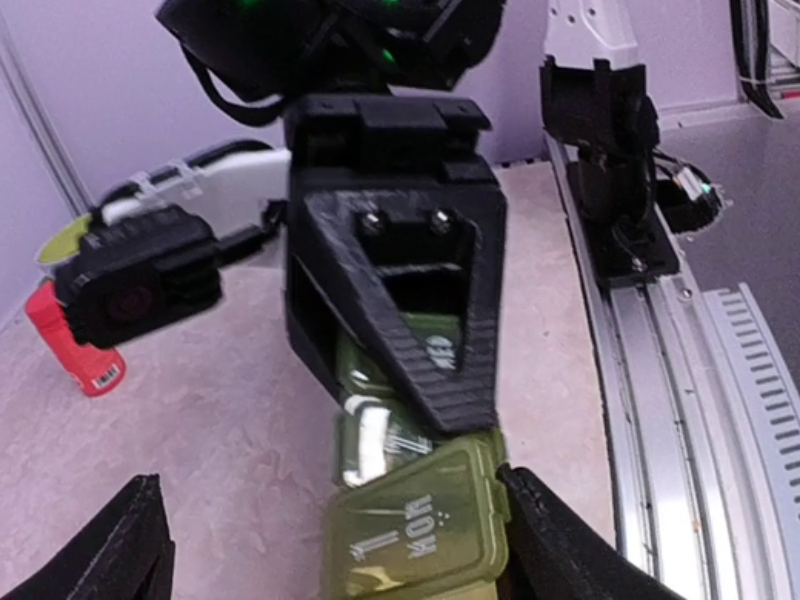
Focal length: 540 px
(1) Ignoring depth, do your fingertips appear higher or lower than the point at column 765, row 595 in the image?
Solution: The fingertips are higher in the image.
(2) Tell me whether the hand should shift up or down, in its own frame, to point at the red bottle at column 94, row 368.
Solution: Move the gripper down.
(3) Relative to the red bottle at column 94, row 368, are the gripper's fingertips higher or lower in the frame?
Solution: In the frame, the gripper's fingertips appear lower than the red bottle at column 94, row 368.
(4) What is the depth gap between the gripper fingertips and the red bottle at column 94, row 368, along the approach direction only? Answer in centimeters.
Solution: About 30 centimeters.
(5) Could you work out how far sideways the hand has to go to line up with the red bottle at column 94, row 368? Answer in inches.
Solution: 8 inches left or so.
